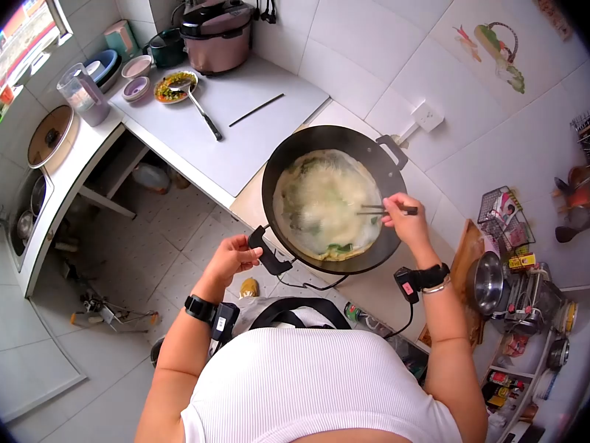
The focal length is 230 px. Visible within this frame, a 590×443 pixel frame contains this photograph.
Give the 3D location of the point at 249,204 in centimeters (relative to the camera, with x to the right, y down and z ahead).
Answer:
(-12.9, -4.8, 64.0)

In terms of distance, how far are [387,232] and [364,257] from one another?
0.091m

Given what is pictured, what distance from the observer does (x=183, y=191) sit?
1.296 meters

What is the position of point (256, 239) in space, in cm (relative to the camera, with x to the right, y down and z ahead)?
(-7.4, 3.4, 43.3)

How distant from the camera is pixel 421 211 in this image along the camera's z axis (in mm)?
364

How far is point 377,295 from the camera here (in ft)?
2.044

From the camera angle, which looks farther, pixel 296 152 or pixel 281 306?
pixel 296 152

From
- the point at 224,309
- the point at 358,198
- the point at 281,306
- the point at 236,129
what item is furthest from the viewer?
the point at 236,129

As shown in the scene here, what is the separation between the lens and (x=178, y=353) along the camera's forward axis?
0.284 metres

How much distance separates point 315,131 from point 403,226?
41.6 cm

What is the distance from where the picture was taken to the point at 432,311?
0.335m

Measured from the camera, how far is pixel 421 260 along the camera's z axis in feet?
1.147

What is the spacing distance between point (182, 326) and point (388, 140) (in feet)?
2.039

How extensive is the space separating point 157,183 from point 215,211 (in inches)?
15.88

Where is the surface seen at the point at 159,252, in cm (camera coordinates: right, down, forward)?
(-81.9, 18.6, 118.6)

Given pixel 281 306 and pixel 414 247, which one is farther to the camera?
pixel 281 306

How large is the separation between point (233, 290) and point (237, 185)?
775 millimetres

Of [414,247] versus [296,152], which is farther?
[296,152]

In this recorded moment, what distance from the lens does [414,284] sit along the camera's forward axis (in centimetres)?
35.1

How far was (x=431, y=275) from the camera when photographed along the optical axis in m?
0.335

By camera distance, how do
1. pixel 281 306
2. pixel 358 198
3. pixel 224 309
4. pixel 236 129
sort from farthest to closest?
pixel 236 129
pixel 358 198
pixel 281 306
pixel 224 309

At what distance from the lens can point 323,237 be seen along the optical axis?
21.09 inches

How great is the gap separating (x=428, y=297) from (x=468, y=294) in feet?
1.776
